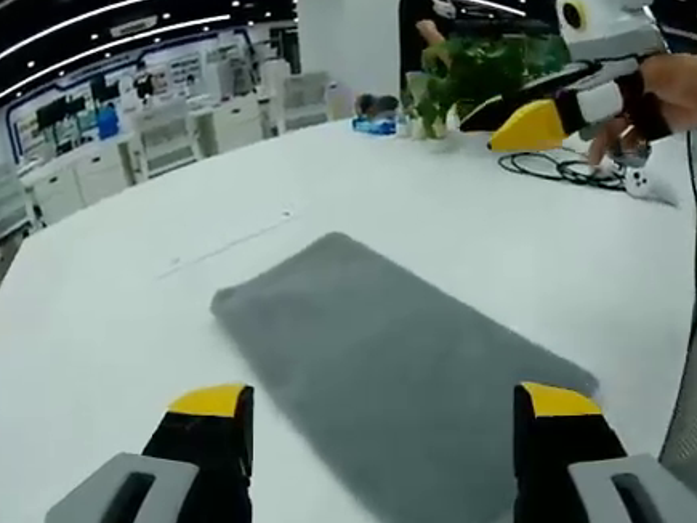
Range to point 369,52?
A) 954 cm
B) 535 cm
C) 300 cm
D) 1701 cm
C
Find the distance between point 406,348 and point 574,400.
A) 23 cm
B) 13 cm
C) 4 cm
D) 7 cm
A
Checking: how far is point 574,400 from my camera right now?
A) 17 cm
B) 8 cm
B
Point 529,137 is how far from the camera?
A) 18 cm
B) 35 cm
A
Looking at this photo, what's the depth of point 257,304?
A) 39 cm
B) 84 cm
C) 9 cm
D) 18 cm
A
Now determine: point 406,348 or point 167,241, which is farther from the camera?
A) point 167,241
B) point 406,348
A
